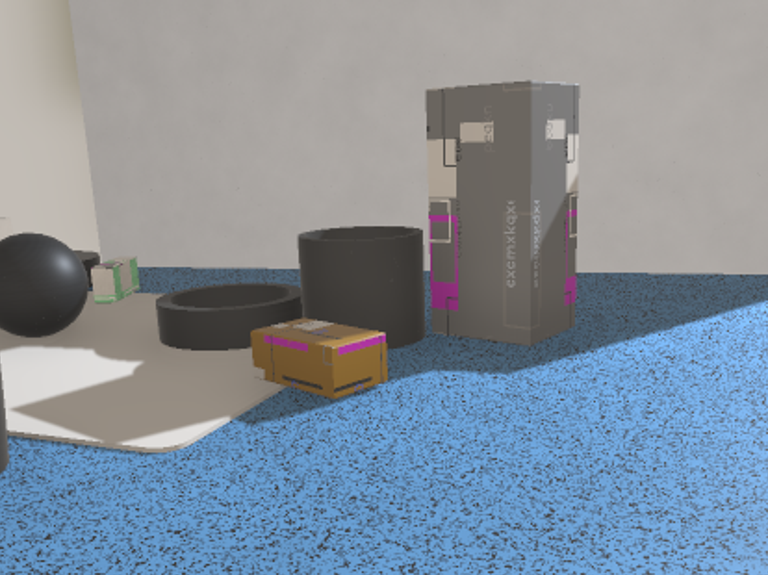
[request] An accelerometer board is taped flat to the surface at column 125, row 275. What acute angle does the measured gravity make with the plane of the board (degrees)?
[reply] 1
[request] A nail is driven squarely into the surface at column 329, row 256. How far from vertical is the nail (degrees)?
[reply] 90
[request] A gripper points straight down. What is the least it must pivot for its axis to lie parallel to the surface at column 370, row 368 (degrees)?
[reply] 0
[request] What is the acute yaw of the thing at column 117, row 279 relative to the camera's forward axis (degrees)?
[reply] 3
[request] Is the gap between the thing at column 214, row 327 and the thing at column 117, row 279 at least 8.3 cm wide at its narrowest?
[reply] Yes
